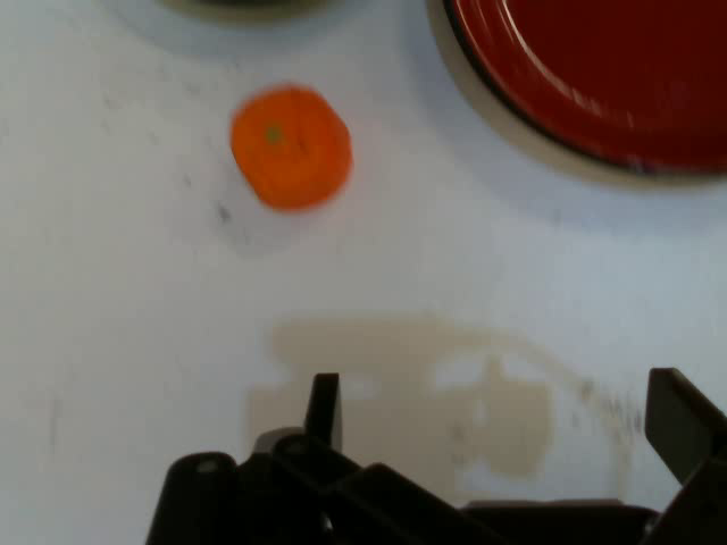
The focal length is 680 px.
Distance of the point at x=600, y=439 from the lens?
around 356 millimeters

how far away is the point at x=2, y=109 from the camera in this shot
around 423 millimeters

Where in the image can you see the fruit?
x=291, y=149

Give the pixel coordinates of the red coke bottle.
not in this picture

